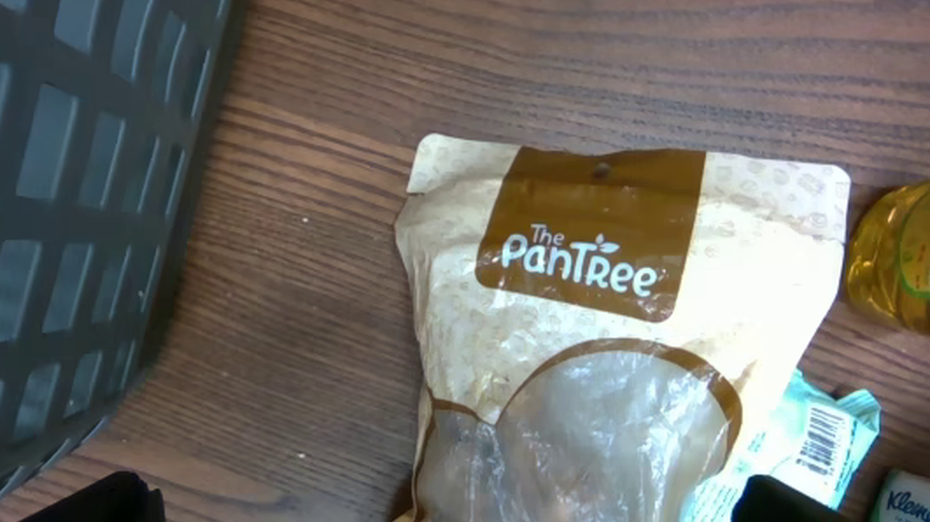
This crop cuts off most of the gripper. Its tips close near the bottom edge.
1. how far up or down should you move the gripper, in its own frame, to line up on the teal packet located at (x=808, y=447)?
0.07 m down
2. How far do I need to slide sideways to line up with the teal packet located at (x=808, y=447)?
0.15 m to the right
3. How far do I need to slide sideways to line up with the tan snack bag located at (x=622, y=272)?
0.07 m to the right
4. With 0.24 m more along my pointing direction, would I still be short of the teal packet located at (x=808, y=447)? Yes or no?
no
